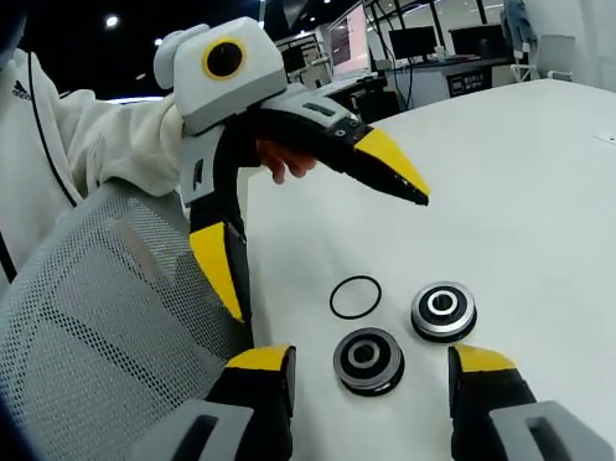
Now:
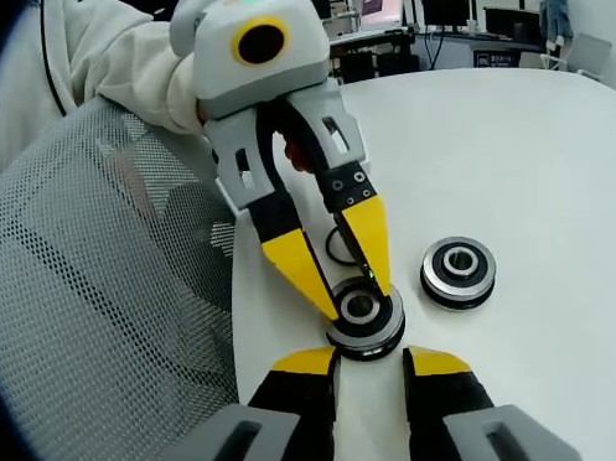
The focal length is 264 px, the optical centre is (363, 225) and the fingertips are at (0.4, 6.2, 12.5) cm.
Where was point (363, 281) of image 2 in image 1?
[365, 333]
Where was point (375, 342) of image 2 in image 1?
[379, 380]
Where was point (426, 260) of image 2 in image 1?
[414, 307]
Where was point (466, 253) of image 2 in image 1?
[447, 295]
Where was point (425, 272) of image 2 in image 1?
[414, 316]
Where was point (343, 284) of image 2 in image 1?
[349, 336]
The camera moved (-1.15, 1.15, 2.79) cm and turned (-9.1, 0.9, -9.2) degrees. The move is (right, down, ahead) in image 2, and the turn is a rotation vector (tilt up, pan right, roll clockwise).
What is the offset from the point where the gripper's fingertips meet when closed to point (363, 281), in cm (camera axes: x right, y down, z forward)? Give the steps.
Match in image 1: (365, 333)
Lens distortion: too large to triangulate
Estimated depth ≈ 13.4 cm
Right of the camera = (x - centre x) · depth / focal length = (363 - 363) · 13.4 / 264 = 0.0 cm
Down from the camera = (y - centre y) · depth / focal length = (281 - 225) · 13.4 / 264 = 2.8 cm
From the fingertips = (right, down, depth) - fingertips = (0.0, 2.8, 13.4) - (0.4, 6.2, 12.5) = (-0.4, -3.4, 0.9) cm
Between the fingers? no
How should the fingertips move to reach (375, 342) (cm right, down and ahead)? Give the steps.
Match in image 1: (379, 380)
Lens distortion: too large to triangulate
Estimated depth ≈ 11.3 cm
Right of the camera ≈ 0.5 cm
Down from the camera ≈ 5.4 cm
From the fingertips = (right, down, depth) - fingertips = (0.5, 5.4, 11.3) - (0.4, 6.2, 12.5) = (0.1, -0.8, -1.2) cm
Between the fingers? yes
